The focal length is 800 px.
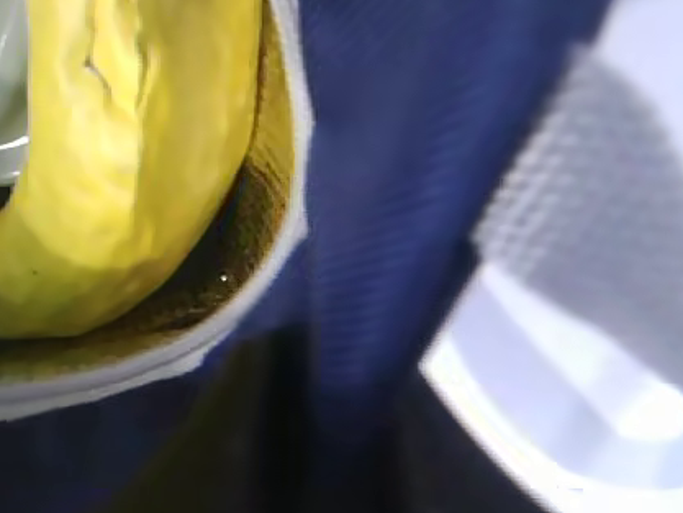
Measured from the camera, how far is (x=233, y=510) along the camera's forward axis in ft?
0.250

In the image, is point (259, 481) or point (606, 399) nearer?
point (259, 481)

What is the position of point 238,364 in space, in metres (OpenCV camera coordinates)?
(-0.014, 0.014, 0.106)

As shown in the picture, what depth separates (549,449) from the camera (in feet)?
0.690

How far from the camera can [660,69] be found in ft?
0.581

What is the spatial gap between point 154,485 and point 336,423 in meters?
0.027

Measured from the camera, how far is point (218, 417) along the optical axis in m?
0.093

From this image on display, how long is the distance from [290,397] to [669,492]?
5.35 inches

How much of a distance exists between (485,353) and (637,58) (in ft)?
0.260

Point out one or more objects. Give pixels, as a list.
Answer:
- banana (126, 105)

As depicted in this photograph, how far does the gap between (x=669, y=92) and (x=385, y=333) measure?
113mm

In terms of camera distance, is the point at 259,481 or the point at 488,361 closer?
the point at 259,481

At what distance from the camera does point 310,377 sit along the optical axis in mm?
102

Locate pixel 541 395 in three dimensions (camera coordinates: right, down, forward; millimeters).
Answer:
(50, 35, 205)

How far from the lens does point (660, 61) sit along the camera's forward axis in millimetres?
177

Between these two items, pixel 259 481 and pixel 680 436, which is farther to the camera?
pixel 680 436

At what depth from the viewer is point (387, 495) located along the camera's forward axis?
8.8 cm

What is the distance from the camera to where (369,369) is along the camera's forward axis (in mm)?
104
